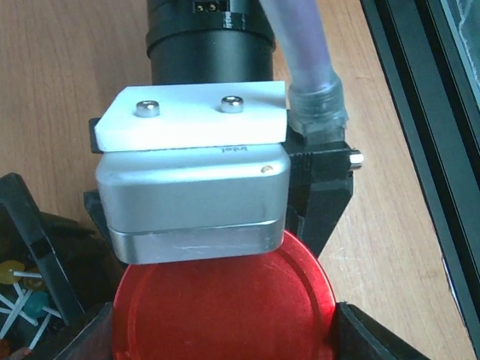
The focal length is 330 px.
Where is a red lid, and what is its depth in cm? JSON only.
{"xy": [220, 333], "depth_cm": 9.1}
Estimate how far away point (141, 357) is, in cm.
9.0
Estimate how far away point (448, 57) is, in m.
0.238
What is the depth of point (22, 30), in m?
0.230
